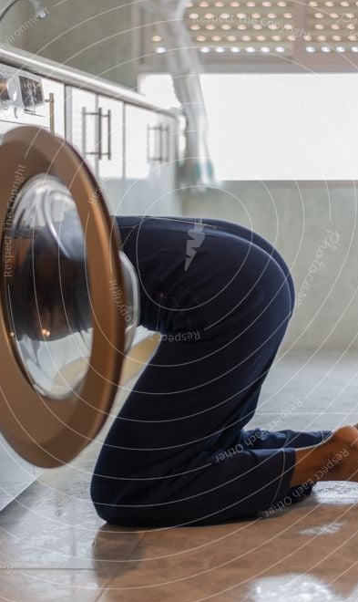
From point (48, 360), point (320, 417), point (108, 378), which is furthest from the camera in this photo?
point (320, 417)

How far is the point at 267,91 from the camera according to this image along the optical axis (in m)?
3.79

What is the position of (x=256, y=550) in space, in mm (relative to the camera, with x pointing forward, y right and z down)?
(1585, 120, 387)

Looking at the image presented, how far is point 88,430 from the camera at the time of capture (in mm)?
1275

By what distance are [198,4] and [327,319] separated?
1.26m

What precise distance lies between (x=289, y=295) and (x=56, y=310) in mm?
447

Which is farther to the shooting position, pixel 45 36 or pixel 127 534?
pixel 45 36

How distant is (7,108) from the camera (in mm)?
1687

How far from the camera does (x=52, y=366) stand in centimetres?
155

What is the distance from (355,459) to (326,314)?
1983 mm

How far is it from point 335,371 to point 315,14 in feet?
4.70

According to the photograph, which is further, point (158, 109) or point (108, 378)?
point (158, 109)

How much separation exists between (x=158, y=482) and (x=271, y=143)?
7.86 ft

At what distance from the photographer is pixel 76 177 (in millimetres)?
1236

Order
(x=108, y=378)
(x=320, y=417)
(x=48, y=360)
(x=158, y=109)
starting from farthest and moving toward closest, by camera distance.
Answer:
(x=158, y=109)
(x=320, y=417)
(x=48, y=360)
(x=108, y=378)

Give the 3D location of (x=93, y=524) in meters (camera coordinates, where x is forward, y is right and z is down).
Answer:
(1.74, -0.15, 0.38)

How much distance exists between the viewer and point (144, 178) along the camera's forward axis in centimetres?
328

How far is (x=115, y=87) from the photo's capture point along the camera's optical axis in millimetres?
2816

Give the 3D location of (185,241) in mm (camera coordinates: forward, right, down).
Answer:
(1610, 10, -95)

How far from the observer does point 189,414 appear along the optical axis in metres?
1.68

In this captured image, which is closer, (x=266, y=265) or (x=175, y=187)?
(x=266, y=265)

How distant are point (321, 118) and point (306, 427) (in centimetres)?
176

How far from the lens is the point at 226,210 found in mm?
3759
